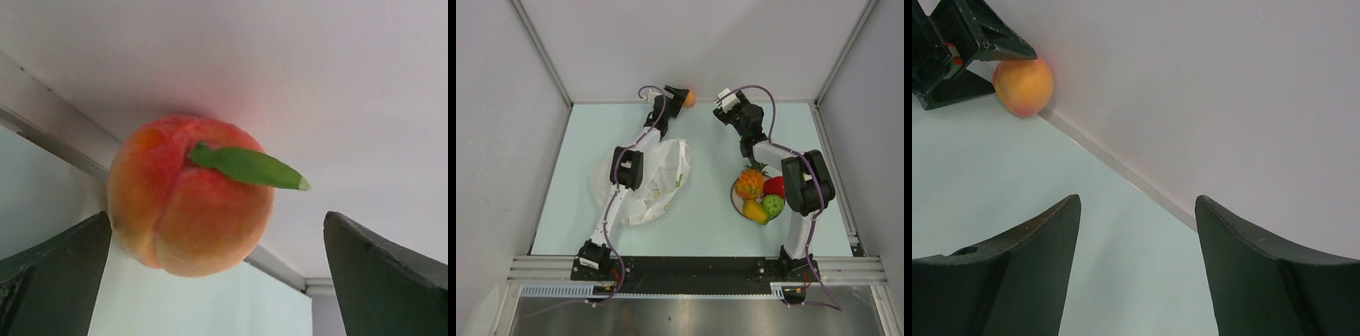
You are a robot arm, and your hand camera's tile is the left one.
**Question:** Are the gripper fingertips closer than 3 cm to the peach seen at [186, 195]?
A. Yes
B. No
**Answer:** A

